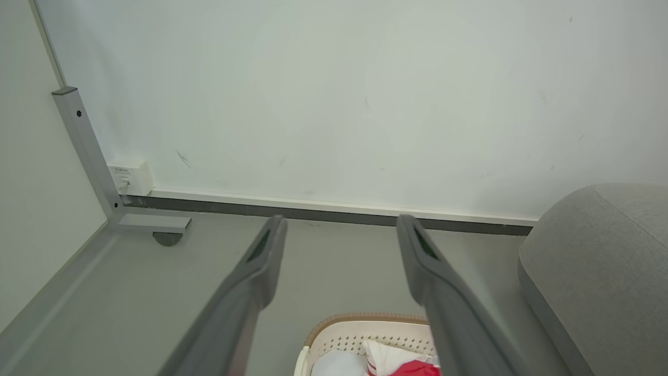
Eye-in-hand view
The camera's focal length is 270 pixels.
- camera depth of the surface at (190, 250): 70.6 cm
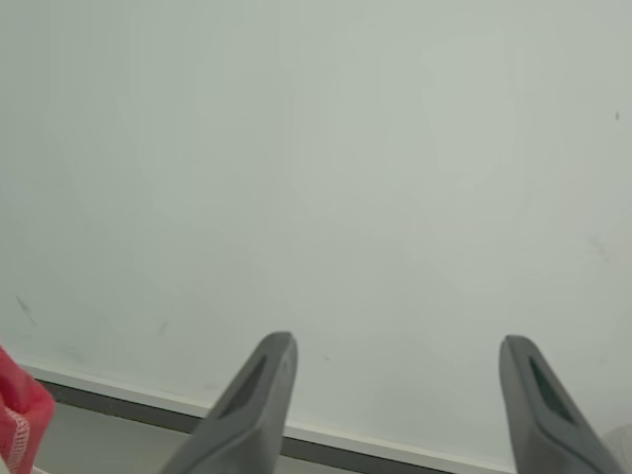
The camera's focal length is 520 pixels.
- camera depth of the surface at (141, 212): 84.9 cm
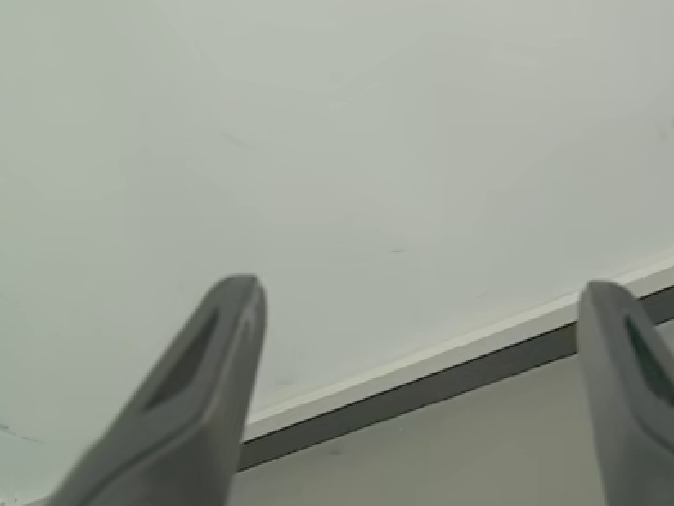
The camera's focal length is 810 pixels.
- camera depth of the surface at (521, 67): 67.3 cm
